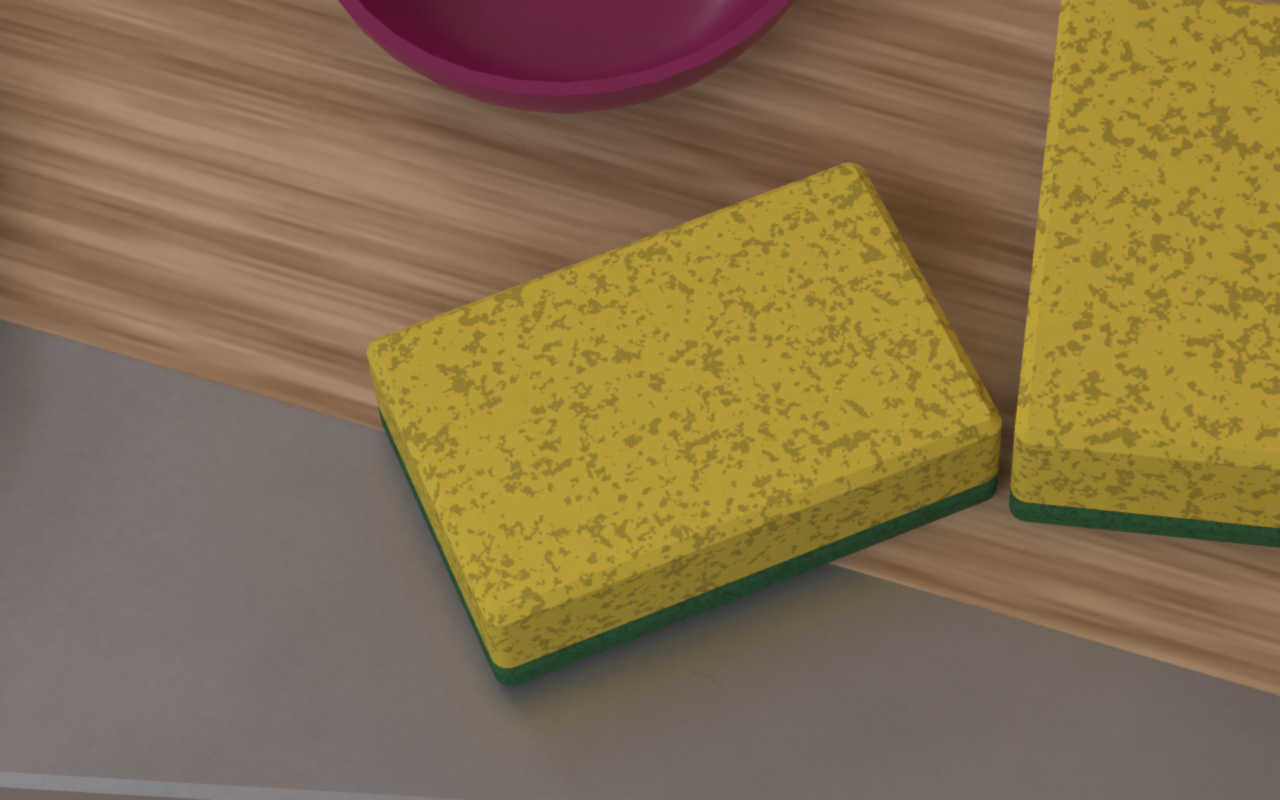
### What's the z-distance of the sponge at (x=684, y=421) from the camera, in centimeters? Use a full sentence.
Looking through the camera, the sponge at (x=684, y=421) is about 63.6 cm away.

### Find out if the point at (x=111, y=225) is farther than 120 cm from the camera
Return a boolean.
False

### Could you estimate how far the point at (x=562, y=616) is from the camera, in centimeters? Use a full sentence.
The camera is separated from the point at (x=562, y=616) by 62.5 cm.

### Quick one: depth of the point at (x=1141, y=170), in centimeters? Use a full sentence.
Seen from the camera, the point at (x=1141, y=170) lies at a depth of 65.3 cm.

